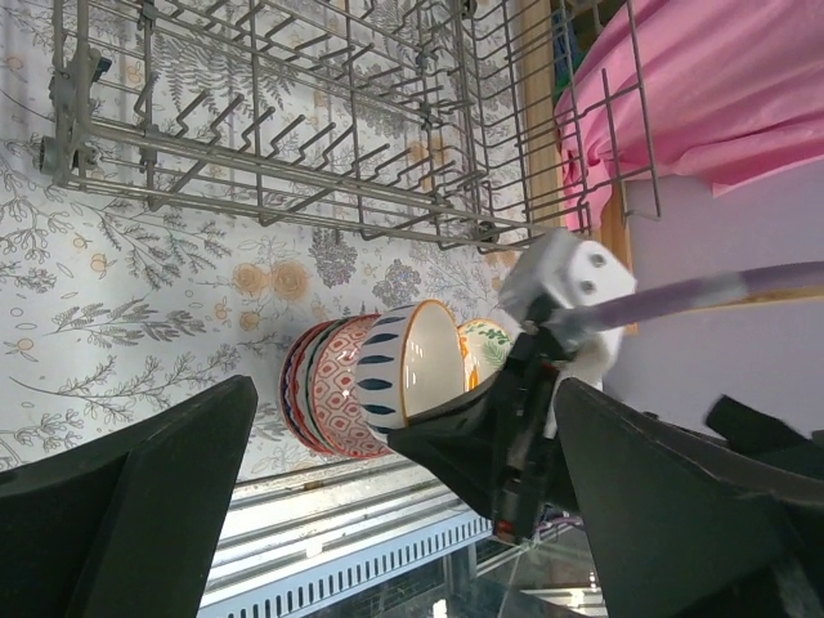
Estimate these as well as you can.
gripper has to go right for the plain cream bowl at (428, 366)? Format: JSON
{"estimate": true}
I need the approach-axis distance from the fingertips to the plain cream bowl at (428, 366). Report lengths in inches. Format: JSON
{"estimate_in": 5.5}
